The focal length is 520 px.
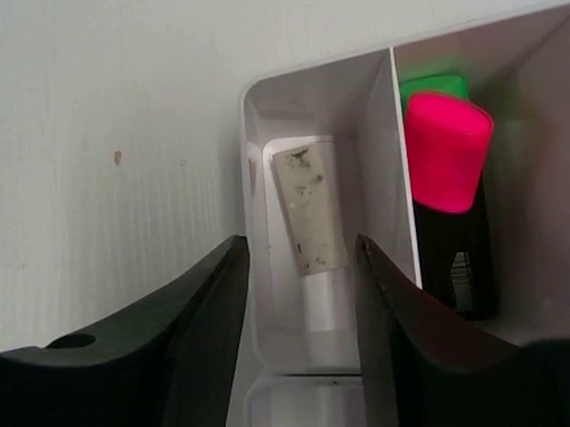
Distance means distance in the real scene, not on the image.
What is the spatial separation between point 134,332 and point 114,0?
0.708 ft

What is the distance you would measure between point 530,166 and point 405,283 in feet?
0.297

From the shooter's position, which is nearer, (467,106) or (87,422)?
(87,422)

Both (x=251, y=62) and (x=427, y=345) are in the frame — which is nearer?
(x=427, y=345)

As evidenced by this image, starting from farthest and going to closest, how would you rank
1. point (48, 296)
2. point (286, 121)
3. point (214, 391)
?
point (48, 296), point (286, 121), point (214, 391)

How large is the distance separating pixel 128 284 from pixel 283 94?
0.113 m

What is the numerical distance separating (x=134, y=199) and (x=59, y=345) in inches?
6.64

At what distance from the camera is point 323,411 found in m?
0.224

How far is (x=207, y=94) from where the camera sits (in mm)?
245

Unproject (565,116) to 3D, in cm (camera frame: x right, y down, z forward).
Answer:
(8.2, -2.9, 14.5)

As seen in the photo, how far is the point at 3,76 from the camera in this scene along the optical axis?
249 millimetres

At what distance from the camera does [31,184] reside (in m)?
0.242

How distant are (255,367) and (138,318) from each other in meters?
0.148

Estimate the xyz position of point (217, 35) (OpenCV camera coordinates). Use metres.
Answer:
(-0.032, -0.086, 0.249)

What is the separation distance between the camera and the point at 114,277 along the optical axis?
0.236 meters

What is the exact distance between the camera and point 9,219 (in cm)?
24.1

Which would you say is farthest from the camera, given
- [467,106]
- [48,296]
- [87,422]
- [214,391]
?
[48,296]

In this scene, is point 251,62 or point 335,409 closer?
point 335,409

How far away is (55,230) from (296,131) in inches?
4.59

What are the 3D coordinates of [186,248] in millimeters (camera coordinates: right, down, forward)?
(-43, 15, 237)

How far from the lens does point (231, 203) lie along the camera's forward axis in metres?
0.238

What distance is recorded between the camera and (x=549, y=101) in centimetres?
15.3

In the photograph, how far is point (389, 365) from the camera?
76mm
